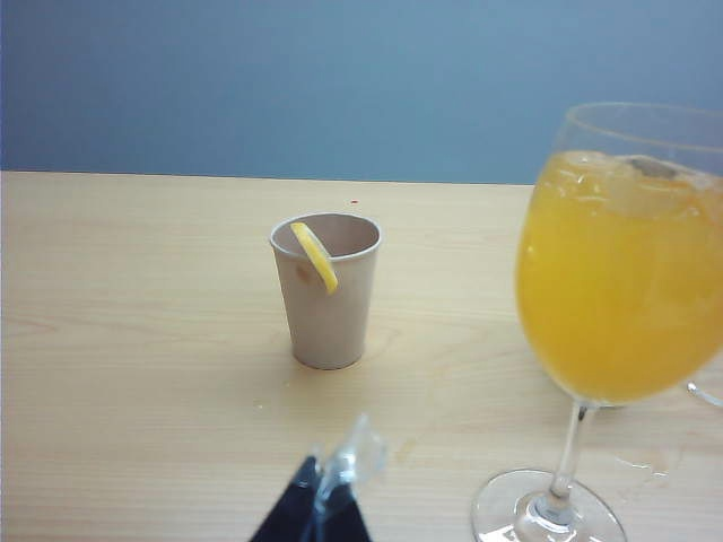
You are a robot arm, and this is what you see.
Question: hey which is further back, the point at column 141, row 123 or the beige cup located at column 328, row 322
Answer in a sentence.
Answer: Depth comparison of the point at column 141, row 123 and the beige cup located at column 328, row 322: the farther is the point at column 141, row 123.

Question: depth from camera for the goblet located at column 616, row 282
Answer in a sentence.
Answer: The goblet located at column 616, row 282 lies at roughly 6.1 inches from the camera.

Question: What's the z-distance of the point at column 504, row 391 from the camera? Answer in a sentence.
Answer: The z-distance from the camera to the point at column 504, row 391 is 13.7 inches.

